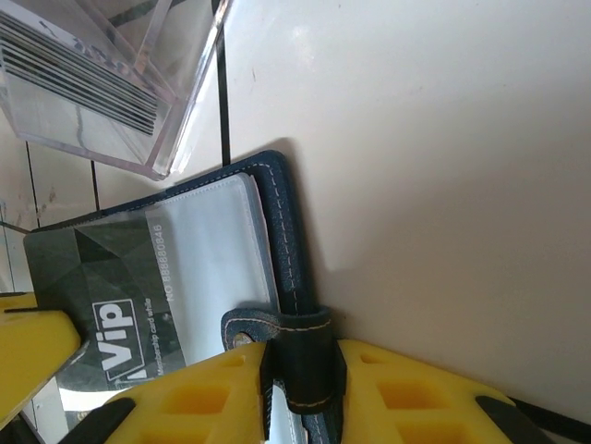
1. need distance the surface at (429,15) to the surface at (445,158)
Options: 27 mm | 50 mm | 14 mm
27 mm
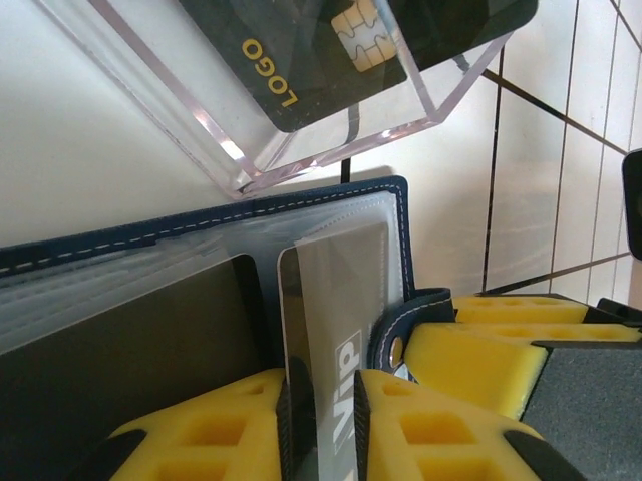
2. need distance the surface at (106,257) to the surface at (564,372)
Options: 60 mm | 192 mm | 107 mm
107 mm
